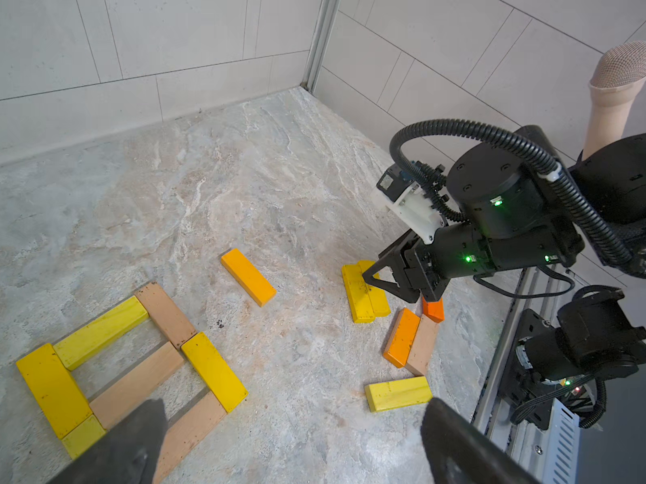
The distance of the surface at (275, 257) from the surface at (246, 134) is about 30.0 centimetres.
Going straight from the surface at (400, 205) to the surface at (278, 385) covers 24.3 centimetres.
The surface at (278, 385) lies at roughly 31.7 centimetres from the camera.
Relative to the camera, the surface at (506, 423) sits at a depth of 39.8 centimetres.
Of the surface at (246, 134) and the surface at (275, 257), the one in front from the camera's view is the surface at (275, 257).
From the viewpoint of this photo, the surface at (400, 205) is 31.3 centimetres away.
